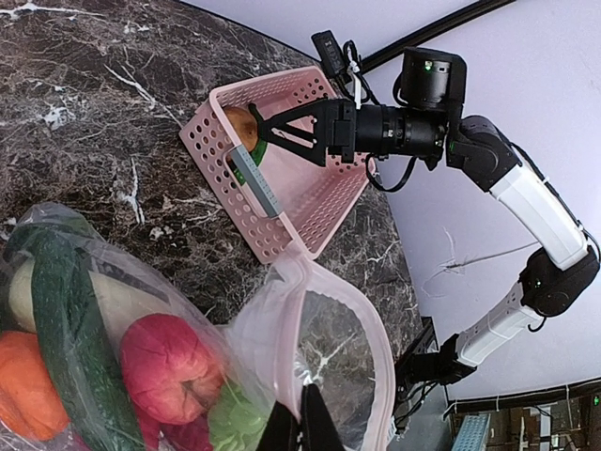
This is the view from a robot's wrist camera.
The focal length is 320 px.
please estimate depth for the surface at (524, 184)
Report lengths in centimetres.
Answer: 29.6 centimetres.
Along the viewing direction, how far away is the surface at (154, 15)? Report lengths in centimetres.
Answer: I'd say 36.4 centimetres.
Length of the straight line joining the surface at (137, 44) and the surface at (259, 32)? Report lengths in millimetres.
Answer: Roughly 331 millimetres.
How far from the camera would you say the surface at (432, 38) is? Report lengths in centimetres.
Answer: About 70.9 centimetres.
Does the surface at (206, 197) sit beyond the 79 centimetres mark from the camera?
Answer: no
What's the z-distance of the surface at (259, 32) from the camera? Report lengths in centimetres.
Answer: I'd say 58.5 centimetres.
